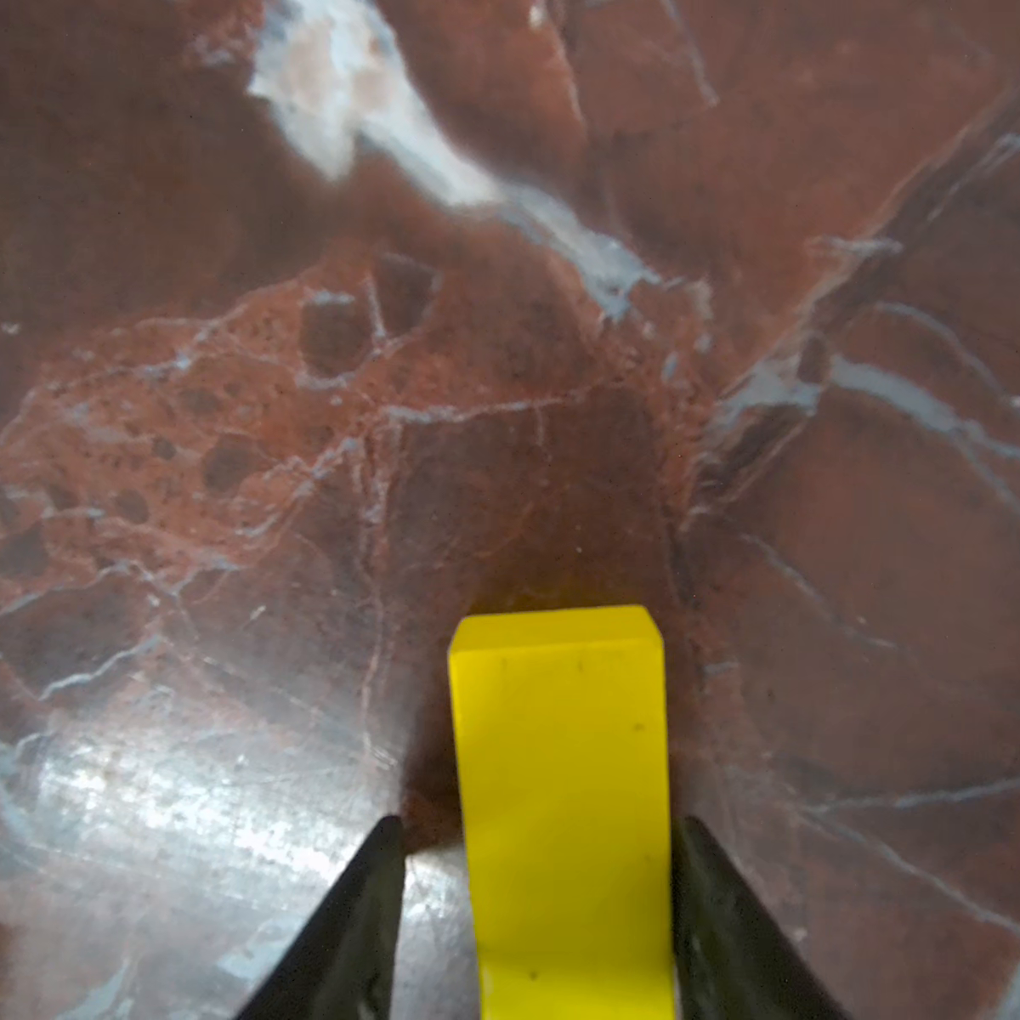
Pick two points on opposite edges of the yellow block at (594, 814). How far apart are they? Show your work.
True span ≈ 3.0 cm
Opposite edges: (464, 819), (668, 812)
Span in pixels = sqrt((668 - 464)^2 + (819 - 812)^2) = 204 px
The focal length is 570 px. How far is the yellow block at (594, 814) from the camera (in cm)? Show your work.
Distance from the camera = focal length * true span / span in pixels = 570 * 3.0 / 204 = 8.4 cm
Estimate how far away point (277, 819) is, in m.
0.099
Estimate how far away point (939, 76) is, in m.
0.083
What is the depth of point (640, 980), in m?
0.087
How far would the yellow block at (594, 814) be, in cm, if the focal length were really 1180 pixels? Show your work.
Distance from the camera = focal length * true span / span in pixels = 1180 * 3.0 / 204 = 17.4 cm
